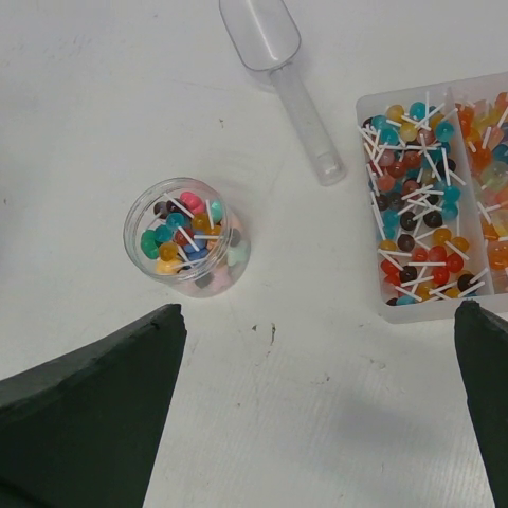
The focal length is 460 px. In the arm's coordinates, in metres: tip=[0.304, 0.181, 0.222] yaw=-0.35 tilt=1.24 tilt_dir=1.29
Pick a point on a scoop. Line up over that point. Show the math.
Scoop: pixel (260, 31)
Going straight down, the gripper lands at: (371, 377)
Error right in the image ≈ -0.096 m
Error up in the image ≈ 0.330 m
Image right, in the arm's axes = (cos(yaw), sin(yaw)) = (cos(-0.35), sin(-0.35)) = (0.939, -0.343)
Image up, in the arm's axes = (-sin(yaw), cos(yaw)) = (0.343, 0.939)
Move = error right × image right + error up × image up = -0.096 × (0.939, -0.343) + 0.330 × (0.343, 0.939) = (0.023, 0.343) m
Goal = tip + move = (0.304, 0.181) + (0.023, 0.343) = (0.327, 0.524) m
Distance to move = √(0.023² + 0.343²) = 0.344 m
Lined up to begin with (within 0.02 m)? 0.344 ≥ 0.02, so no
